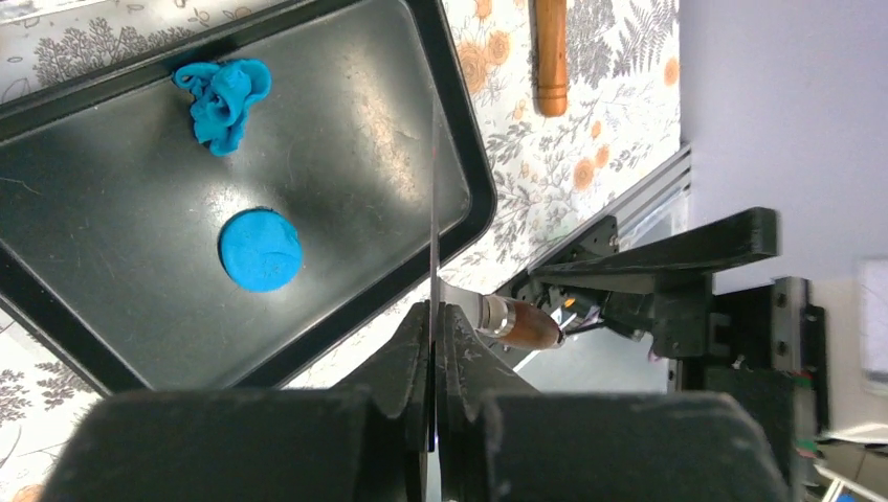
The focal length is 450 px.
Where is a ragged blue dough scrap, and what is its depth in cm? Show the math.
Position in the image: (229, 86)
Edges: (191, 115), (270, 84)
Size in the image = sqrt((270 - 191)**2 + (115 - 84)**2) = 85 px
Real size ~ 5.3 cm
Depth = focal length * real size / size in the image = 450 * 5.3 / 85 = 28.1 cm
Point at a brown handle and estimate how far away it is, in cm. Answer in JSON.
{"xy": [547, 39], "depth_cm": 44.2}
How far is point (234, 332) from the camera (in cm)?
34.4
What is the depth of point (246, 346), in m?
0.353
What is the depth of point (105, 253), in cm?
28.0
